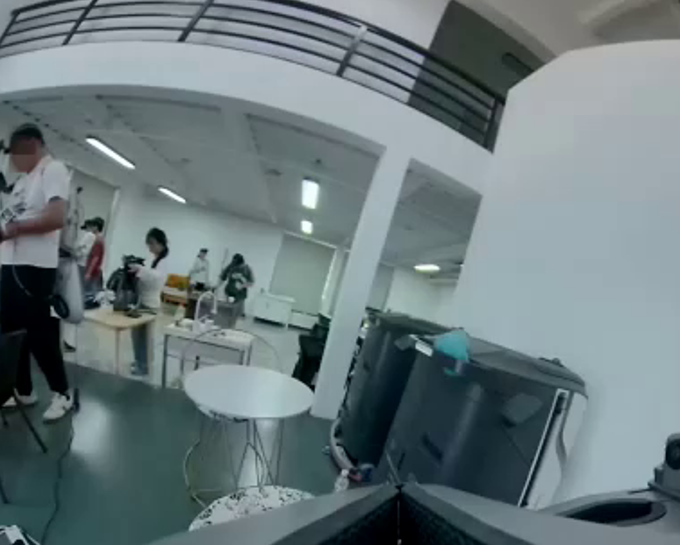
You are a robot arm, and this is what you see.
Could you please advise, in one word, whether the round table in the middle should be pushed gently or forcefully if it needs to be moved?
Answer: Gently
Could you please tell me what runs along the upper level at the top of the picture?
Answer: A dark metal railing
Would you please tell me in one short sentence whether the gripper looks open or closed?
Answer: The gripper appears to be closed, as the dark parts at the bottom edge meet with almost no gap.
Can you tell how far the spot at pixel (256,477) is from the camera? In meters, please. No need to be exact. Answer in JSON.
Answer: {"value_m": 1.3}
